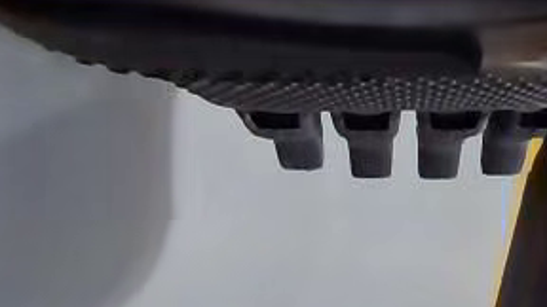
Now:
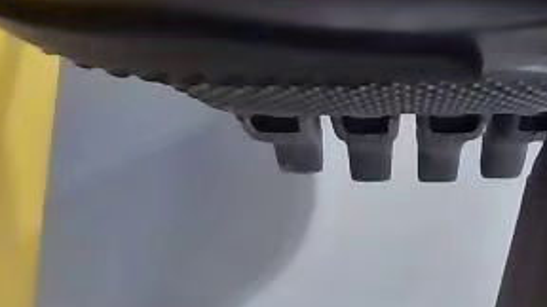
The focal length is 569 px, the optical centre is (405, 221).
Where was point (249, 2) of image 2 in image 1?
on the gripper
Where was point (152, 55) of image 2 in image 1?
on the gripper
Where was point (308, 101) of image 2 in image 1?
on the gripper
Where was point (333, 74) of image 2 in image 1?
on the gripper
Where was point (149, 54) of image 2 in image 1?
on the gripper
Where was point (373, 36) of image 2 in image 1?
on the gripper
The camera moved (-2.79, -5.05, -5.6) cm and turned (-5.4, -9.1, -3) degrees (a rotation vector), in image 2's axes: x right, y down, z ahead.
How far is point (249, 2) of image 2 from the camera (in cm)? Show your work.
Match in image 1: it moves with the camera, so can't triangulate
Depth by eye ≈ 5.0 cm
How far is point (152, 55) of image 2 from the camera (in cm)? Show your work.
Match in image 1: it moves with the camera, so can't triangulate
Depth by eye ≈ 6.1 cm
